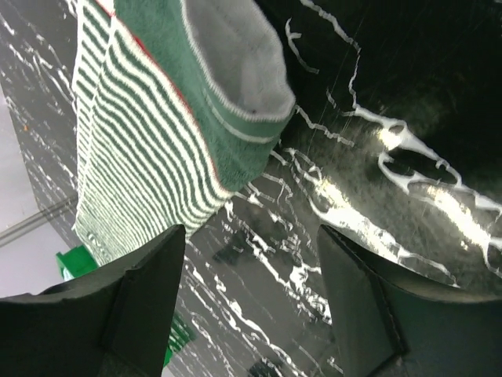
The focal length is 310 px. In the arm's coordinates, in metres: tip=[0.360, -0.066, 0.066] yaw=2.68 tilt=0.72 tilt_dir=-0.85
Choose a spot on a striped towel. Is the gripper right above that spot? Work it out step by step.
Striped towel: at (185, 98)
Going straight down, the gripper lands at: (310, 181)
Offset right in the image: about -0.090 m
Offset up in the image: about 0.036 m
Image right, in the arm's axes = (cos(yaw), sin(yaw)) = (cos(2.68), sin(2.68)) = (-0.895, 0.445)
Image up, in the arm's axes = (-sin(yaw), cos(yaw)) = (-0.445, -0.895)
Move = offset right * image right + offset up * image up = -0.090 * (-0.895, 0.445) + 0.036 * (-0.445, -0.895) = (0.065, -0.072) m
New position = tip + move = (0.360, -0.066) + (0.065, -0.072) = (0.425, -0.138) m
Length of the move = sqrt(0.065^2 + (-0.072)^2) = 0.097 m
Lined up (within 0.02 m)? 0.097 >= 0.02, so no
